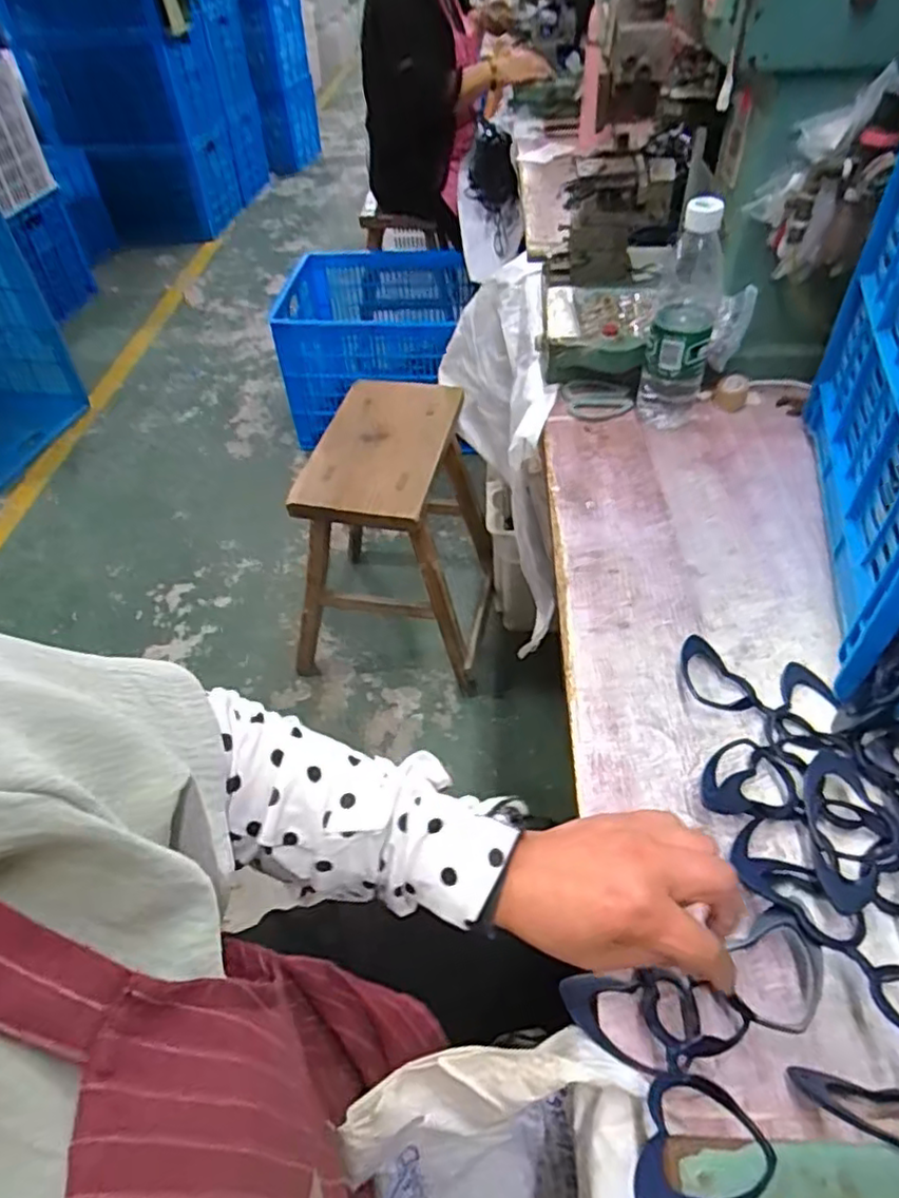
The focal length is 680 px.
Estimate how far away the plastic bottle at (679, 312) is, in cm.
71.8
